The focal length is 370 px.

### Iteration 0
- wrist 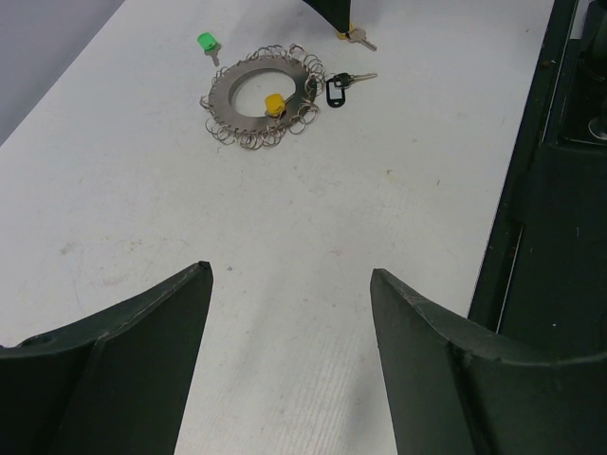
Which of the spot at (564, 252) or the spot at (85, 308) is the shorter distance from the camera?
The spot at (564, 252).

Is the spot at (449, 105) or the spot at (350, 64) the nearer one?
The spot at (449, 105).

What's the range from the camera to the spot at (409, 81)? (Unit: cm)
43.0cm.


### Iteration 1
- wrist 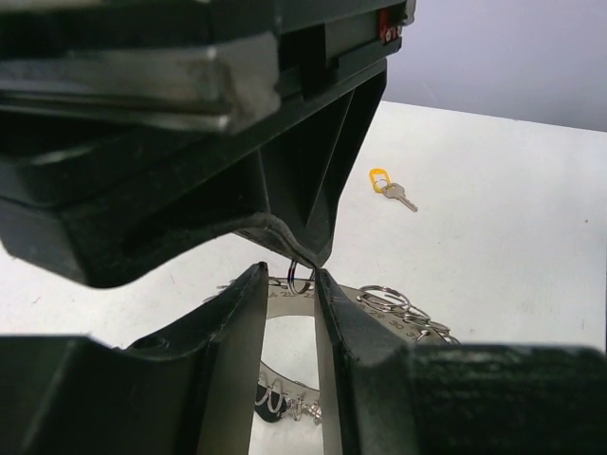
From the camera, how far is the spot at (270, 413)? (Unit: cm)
28.0cm.


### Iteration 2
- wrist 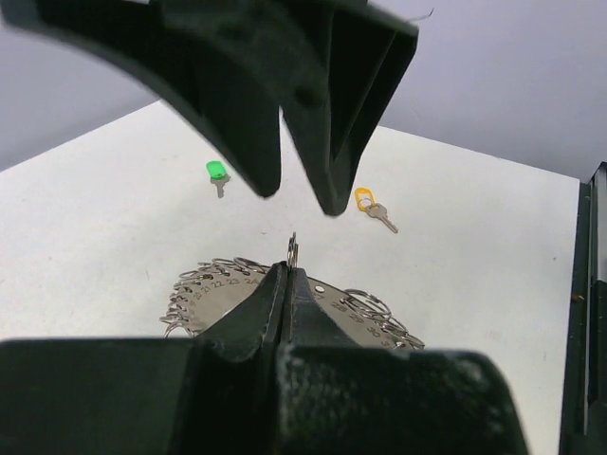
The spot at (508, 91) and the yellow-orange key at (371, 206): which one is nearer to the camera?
The yellow-orange key at (371, 206).

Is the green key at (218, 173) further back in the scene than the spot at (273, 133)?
Yes.

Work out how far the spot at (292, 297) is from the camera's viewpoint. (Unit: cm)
10.7cm.

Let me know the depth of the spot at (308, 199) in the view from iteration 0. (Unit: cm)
39.3cm.

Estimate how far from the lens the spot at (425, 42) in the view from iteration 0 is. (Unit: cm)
45.2cm.

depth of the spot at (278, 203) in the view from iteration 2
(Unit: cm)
47.2cm.

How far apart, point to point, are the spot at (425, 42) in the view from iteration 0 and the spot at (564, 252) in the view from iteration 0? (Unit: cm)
29.7cm.

